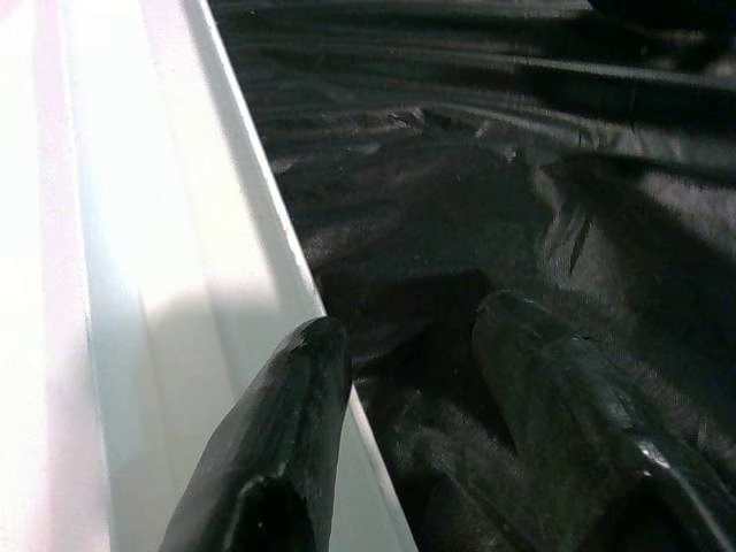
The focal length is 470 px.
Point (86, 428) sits 11.9cm from the camera.
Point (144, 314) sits 14.7cm from the camera.
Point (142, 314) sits 14.7cm from the camera.
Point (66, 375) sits 12.7cm from the camera.
